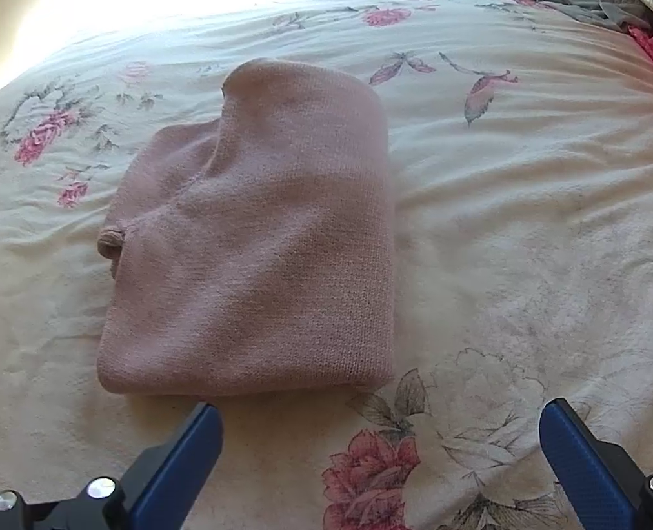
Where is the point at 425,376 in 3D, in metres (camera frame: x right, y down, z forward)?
(0.063, 0.072, 0.243)

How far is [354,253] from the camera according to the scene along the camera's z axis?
236 millimetres

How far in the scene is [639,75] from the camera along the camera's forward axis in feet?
1.374

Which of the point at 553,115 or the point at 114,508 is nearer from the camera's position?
the point at 114,508

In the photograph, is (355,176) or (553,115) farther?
(553,115)

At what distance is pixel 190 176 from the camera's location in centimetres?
31.9

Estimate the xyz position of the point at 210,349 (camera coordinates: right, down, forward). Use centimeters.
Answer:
(-7.2, 5.0, 23.0)

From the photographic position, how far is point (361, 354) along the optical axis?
21.2cm

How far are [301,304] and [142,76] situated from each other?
0.537 metres

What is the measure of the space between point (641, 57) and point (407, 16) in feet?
1.348

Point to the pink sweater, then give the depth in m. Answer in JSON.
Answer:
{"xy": [258, 244], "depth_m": 0.254}

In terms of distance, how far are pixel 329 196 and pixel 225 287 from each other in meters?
0.087

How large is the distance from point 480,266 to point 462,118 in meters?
0.191

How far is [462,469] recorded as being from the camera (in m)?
0.206

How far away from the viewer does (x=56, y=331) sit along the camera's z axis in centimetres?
29.8

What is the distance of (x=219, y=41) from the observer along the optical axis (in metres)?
0.603

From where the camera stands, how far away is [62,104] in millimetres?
522

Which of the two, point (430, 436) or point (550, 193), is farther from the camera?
point (550, 193)
